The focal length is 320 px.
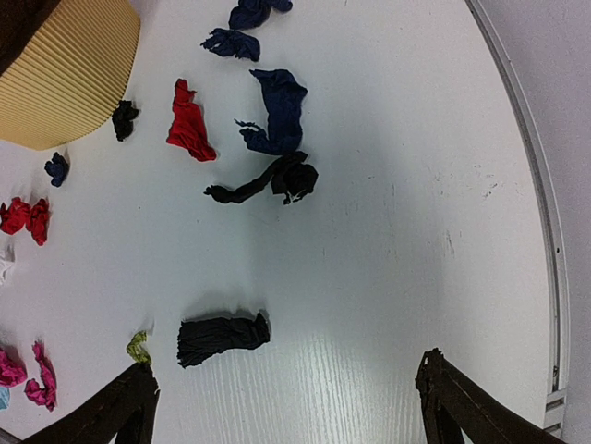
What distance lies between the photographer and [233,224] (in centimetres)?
26.1

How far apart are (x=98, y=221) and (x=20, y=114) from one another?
142mm

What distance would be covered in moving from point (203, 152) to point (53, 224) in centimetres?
21.6

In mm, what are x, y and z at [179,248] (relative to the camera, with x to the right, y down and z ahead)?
(-96, 23, 267)

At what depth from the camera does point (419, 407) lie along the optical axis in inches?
8.37

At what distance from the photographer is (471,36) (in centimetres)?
24.9

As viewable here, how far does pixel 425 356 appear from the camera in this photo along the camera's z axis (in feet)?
0.719

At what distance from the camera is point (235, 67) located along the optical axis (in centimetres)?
28.6

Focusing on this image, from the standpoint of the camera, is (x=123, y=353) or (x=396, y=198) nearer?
(x=396, y=198)

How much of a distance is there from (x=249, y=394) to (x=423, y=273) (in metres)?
0.172

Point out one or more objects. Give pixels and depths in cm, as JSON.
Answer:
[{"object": "navy scrap", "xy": [278, 109], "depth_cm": 25.8}, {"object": "red scrap", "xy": [189, 124], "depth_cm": 26.9}, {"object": "black scrap", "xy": [222, 339], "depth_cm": 23.5}]

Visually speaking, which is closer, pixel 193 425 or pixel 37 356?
pixel 193 425

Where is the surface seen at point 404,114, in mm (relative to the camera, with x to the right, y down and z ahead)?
(98, -92, 250)

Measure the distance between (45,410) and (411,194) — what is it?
486mm

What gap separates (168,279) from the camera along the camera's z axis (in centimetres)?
26.5

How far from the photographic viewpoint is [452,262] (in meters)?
0.226

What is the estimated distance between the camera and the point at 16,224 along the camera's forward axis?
0.307m

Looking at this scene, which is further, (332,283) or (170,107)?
(170,107)
